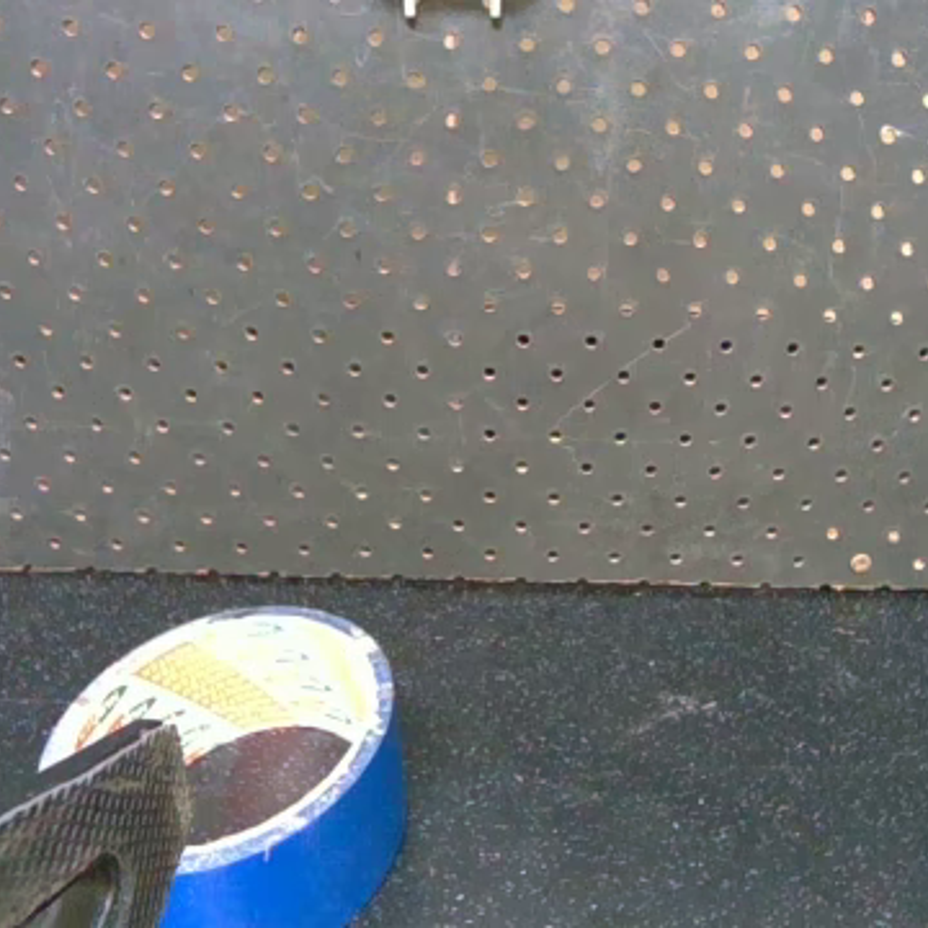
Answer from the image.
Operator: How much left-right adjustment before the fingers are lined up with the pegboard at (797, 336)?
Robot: right by 76 millimeters
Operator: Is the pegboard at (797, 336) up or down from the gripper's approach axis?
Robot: down
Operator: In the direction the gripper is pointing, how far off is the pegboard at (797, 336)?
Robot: 232 millimeters
